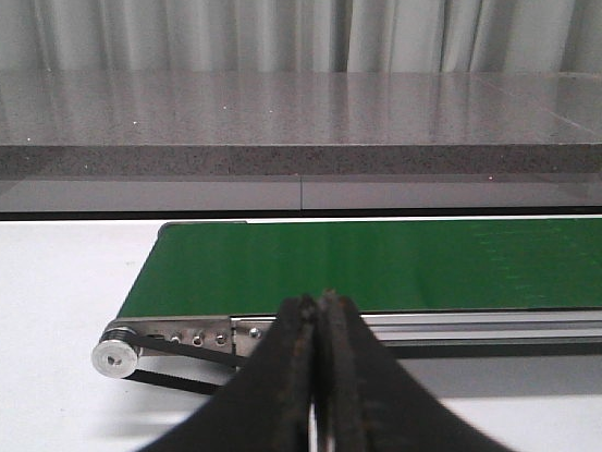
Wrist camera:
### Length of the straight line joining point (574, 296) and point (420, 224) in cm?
15.1

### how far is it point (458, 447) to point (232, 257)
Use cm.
37.6

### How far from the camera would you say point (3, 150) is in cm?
63.7

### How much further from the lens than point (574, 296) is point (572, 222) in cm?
11.6

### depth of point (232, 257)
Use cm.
43.4

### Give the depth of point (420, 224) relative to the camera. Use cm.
48.7

